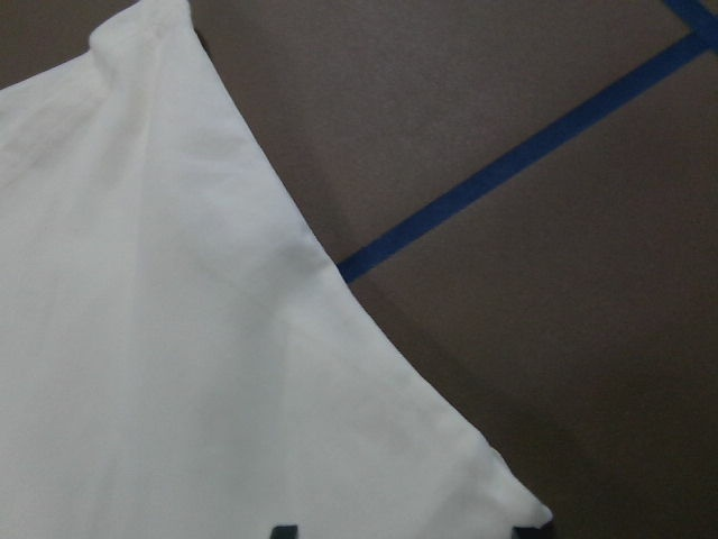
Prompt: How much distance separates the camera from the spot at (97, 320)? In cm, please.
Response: 24.2 centimeters

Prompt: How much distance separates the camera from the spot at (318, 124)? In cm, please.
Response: 23.9 centimeters

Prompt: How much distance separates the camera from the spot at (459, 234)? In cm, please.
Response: 21.0 centimeters

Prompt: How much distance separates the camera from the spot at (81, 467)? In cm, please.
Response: 22.4 centimeters

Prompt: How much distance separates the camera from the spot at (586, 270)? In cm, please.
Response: 19.5 centimeters

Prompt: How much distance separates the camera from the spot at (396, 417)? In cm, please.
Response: 19.0 centimeters

